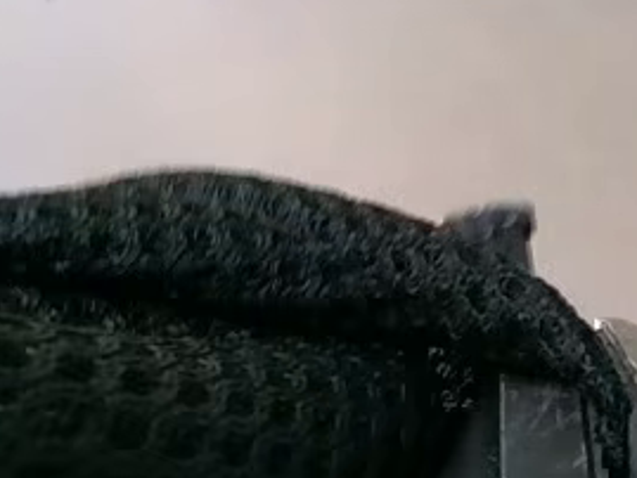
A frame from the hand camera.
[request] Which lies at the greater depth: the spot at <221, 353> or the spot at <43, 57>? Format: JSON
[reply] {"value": "spot at <43, 57>"}
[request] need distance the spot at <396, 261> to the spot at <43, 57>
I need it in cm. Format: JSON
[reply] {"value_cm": 18.7}
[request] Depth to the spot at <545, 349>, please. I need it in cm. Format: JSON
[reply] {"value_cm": 7.6}
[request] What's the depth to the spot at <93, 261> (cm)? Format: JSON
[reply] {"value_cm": 7.4}
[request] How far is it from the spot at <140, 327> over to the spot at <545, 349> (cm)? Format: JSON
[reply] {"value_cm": 3.2}
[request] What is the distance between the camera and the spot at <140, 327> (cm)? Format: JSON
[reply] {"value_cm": 7.3}
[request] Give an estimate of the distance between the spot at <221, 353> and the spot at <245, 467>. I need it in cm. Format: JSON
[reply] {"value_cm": 0.9}
